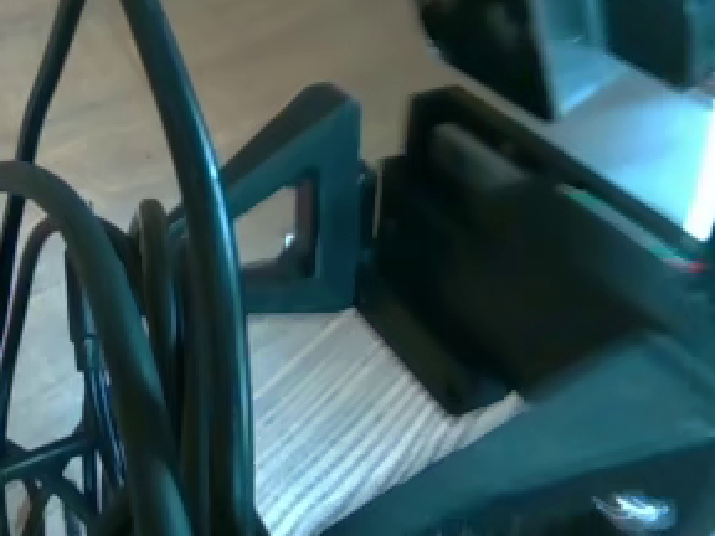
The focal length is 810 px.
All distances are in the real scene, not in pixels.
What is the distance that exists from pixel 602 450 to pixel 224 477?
7.0 cm

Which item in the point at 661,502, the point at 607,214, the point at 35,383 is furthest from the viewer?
the point at 35,383

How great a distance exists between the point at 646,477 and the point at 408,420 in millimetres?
343

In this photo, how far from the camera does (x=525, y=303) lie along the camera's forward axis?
0.566 ft

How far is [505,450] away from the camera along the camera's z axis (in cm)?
13.1

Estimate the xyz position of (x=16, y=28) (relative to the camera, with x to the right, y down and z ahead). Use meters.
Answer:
(-0.176, -0.124, 0.390)

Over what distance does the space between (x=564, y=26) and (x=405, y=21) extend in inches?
21.63

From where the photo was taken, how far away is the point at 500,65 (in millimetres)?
160

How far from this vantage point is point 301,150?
0.191 metres

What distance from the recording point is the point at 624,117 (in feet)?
0.571

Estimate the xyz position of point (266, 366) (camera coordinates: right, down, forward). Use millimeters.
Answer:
(-48, 50, 414)

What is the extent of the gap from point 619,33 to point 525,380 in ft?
0.241

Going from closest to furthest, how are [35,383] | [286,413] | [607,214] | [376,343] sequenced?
[607,214]
[35,383]
[286,413]
[376,343]

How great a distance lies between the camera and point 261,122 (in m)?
0.491

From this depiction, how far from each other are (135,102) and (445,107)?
0.879ft

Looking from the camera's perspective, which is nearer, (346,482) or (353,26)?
(346,482)

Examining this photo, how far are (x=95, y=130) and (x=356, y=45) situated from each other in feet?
0.846

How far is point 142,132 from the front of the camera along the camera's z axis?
420mm

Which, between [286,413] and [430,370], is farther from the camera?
[286,413]

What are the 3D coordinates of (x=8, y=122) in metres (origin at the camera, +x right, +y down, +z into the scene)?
(-0.167, -0.070, 0.364)

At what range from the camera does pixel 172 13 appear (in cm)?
47.7

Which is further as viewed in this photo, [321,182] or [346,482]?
[346,482]

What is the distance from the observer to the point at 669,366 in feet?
0.447
